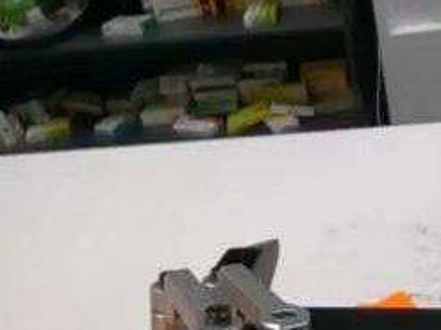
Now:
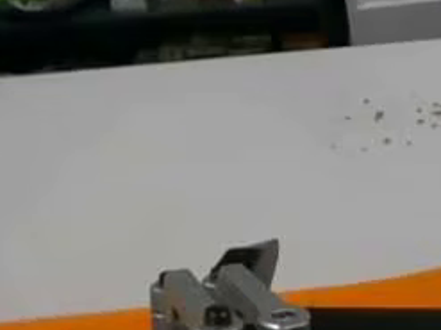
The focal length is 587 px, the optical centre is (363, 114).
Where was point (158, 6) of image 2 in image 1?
[156, 32]
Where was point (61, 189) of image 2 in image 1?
out of view
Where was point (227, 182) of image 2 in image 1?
out of view
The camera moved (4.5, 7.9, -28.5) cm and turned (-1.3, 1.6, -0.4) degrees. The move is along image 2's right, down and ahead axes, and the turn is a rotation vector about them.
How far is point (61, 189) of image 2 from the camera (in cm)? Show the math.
Same point in image 1: out of view, so can't triangulate
Depth by eye ≈ 52.3 cm
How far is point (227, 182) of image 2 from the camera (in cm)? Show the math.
Same point in image 1: out of view, so can't triangulate
Depth by eye ≈ 49.9 cm
